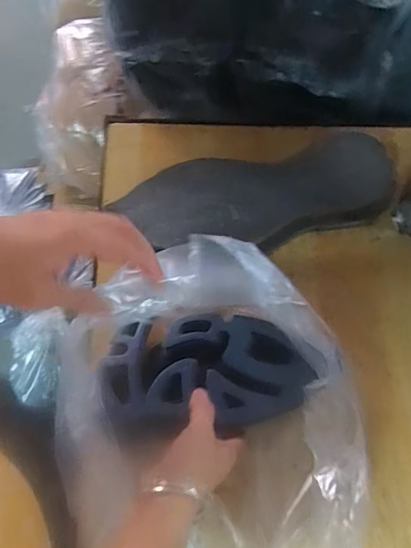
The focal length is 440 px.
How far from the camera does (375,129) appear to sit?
565mm

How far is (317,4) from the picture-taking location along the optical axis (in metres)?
0.440

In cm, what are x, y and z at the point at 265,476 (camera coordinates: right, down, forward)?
(6.1, 20.4, 44.2)

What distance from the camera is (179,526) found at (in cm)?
29.3

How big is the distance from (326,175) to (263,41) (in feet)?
0.560

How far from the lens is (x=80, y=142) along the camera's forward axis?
2.226 feet

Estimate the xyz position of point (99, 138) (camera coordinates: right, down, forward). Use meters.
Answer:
(-0.158, -0.201, 0.654)

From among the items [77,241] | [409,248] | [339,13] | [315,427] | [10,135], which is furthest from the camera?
[10,135]

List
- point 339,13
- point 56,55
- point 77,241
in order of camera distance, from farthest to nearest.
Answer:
point 56,55
point 339,13
point 77,241

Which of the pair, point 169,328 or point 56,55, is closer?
point 169,328

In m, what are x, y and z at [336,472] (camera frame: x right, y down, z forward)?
(0.106, 0.160, 0.354)

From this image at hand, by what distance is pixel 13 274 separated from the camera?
0.874 ft

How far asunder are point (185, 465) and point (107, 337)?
0.521 feet

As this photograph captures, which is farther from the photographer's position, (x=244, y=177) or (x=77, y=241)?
(x=244, y=177)

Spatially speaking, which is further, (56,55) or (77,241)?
(56,55)

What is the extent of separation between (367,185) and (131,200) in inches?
10.18

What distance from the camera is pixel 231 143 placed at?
0.551m

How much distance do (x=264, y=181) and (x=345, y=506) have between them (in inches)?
12.63

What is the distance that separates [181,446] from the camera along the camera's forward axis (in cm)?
33.3

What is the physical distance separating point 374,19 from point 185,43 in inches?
8.21

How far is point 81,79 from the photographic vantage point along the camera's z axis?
65.5 centimetres

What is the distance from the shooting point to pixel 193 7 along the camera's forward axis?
0.468 metres

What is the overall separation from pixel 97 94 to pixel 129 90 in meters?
0.047
